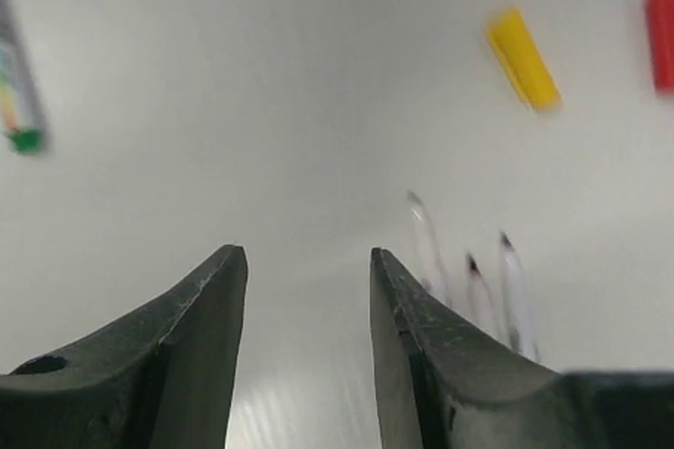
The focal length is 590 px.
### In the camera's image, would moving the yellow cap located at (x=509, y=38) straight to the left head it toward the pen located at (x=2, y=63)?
yes

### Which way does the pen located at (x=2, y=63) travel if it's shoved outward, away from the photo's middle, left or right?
left

